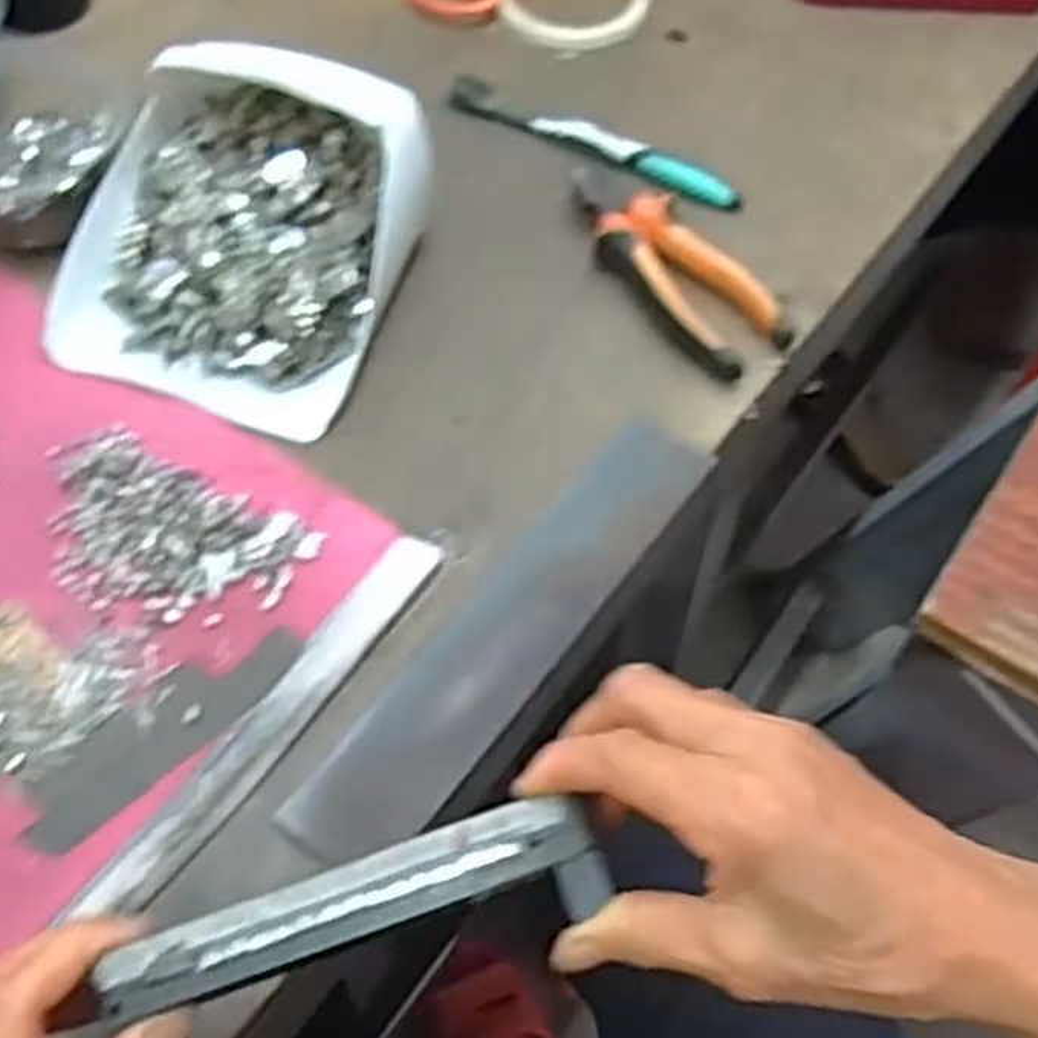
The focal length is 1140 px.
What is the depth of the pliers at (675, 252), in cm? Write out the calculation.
Opposite edges: (586, 169), (780, 351)
Actual size across the line of sight ≈ 14.0 cm
Size in pixels = √((780 − 586)² + (351 − 169)²) = 266 px
Distance = focal length × actual size ÷ size in pixels = 1140 × 14.0 ÷ 266 = 60.0 cm
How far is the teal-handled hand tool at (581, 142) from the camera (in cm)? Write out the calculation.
Opposite edges: (450, 86), (743, 201)
Actual size across the line of sight ≈ 18.1 cm
Size in pixels = √((743 − 450)² + (201 − 86)²) = 315 px
Distance = focal length × actual size ÷ size in pixels = 1140 × 18.1 ÷ 315 = 65.5 cm
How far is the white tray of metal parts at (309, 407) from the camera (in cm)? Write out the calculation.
Opposite edges: (329, 58), (173, 398)
Actual size across the line of sight ≈ 18.3 cm
Size in pixels = √((329 − 173)² + (398 − 58)²) = 374 px
Distance = focal length × actual size ÷ size in pixels = 1140 × 18.3 ÷ 374 = 55.8 cm
